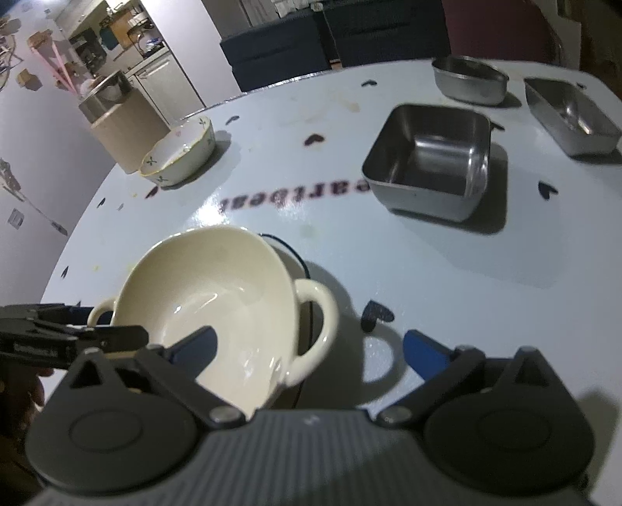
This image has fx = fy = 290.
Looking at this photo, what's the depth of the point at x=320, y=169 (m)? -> About 0.321 metres
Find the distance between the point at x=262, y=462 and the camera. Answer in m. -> About 0.043 metres
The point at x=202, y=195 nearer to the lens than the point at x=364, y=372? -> No
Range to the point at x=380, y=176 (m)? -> About 0.252 metres
